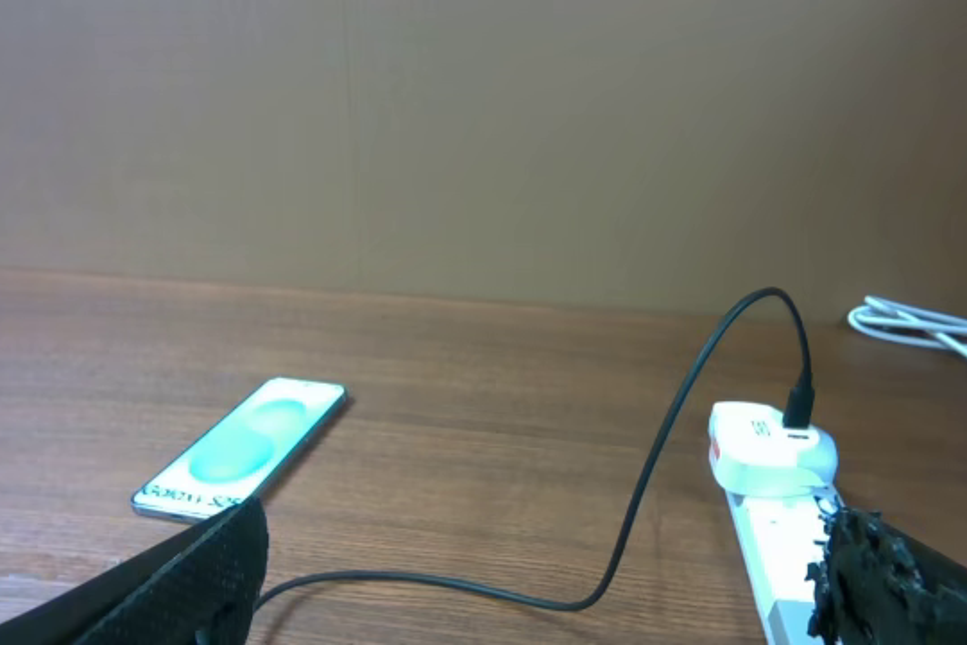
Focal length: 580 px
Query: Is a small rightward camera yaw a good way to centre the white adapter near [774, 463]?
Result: yes
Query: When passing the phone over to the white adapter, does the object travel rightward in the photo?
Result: yes
